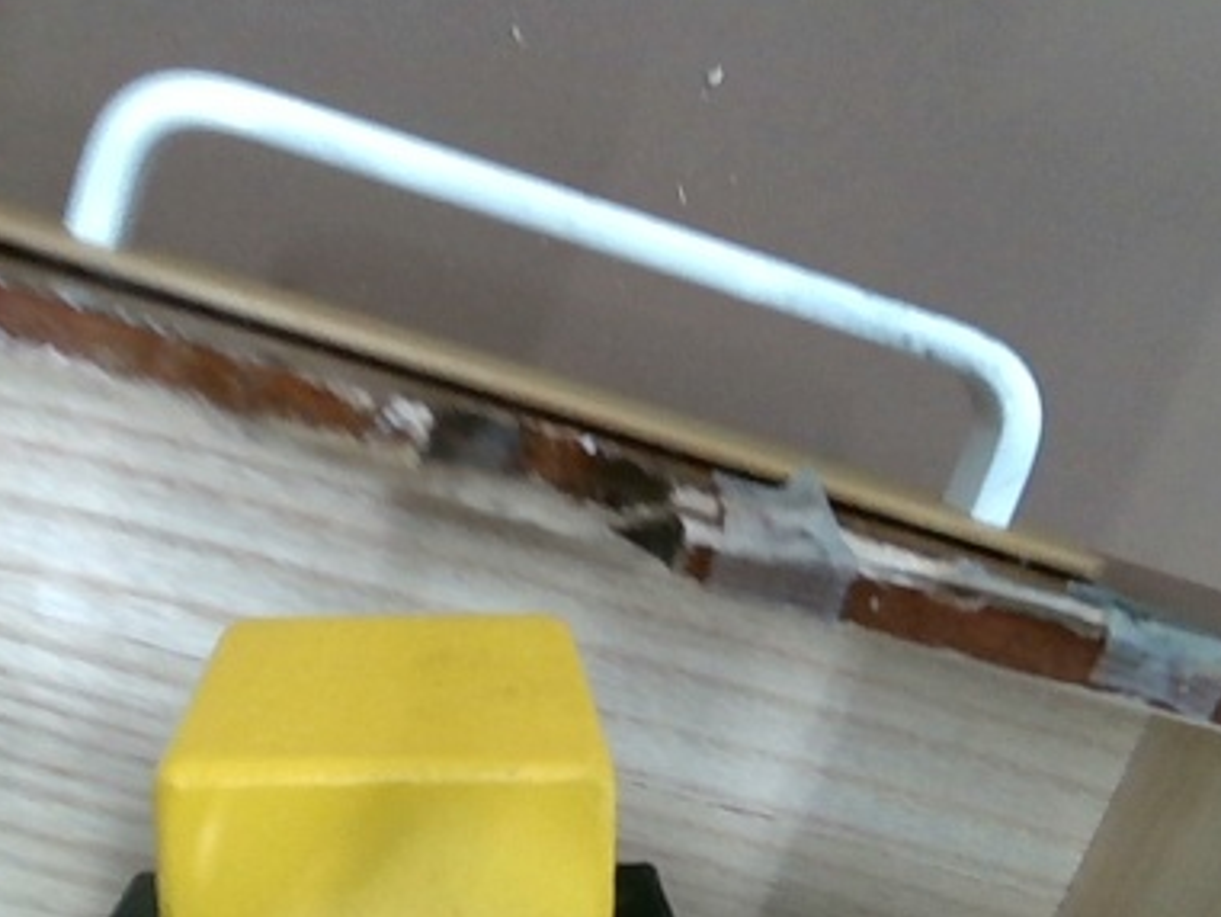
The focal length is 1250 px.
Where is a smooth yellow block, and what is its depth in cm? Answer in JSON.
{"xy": [386, 796], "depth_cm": 13.4}
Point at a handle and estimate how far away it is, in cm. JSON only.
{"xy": [158, 107], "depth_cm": 18.7}
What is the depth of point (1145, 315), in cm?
36.0
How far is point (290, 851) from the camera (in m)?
0.135
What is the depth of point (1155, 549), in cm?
38.0
